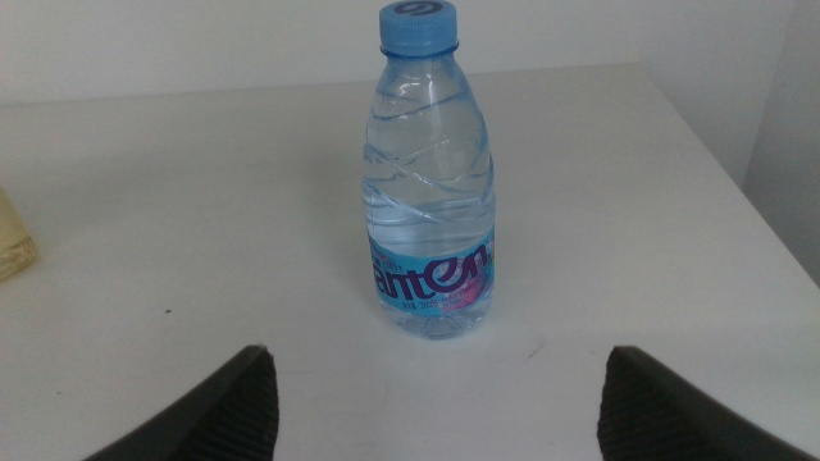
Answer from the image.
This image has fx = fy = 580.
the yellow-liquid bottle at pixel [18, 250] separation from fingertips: 383 mm.
